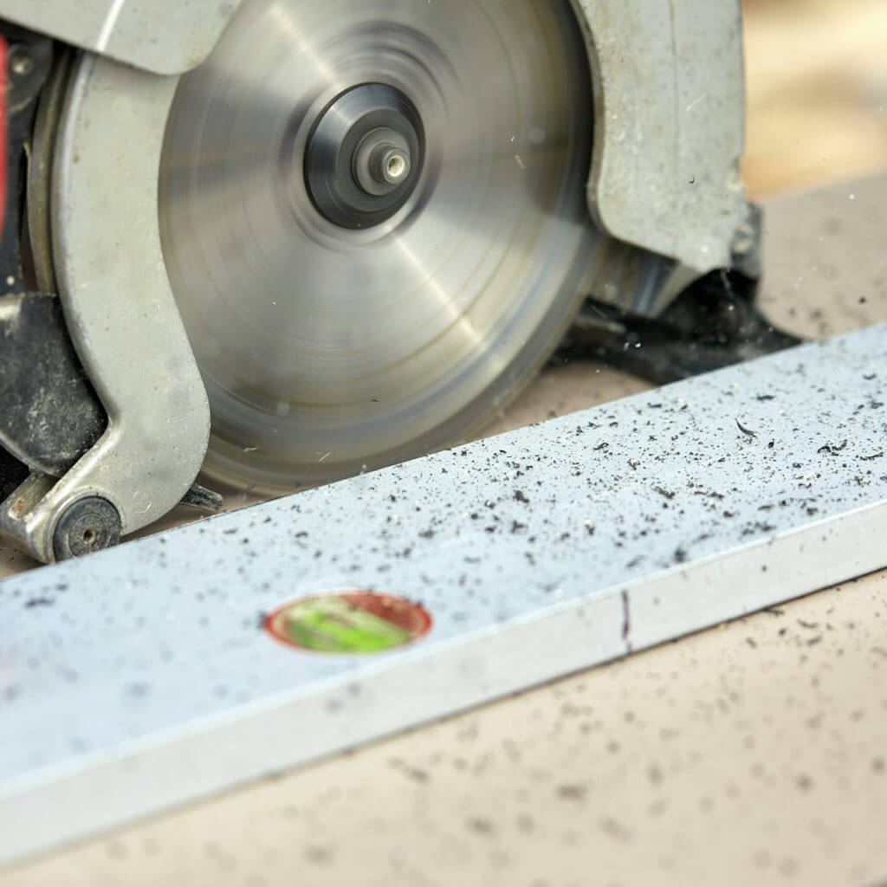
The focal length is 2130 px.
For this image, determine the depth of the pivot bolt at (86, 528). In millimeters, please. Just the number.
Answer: 553
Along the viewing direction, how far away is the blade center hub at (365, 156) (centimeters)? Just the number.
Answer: 57.8
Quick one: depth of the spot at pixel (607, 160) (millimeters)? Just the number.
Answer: 623
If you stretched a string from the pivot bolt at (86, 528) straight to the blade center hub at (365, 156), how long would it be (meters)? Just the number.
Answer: 0.126
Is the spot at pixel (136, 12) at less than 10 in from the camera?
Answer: nope
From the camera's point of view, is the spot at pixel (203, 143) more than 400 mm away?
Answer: yep
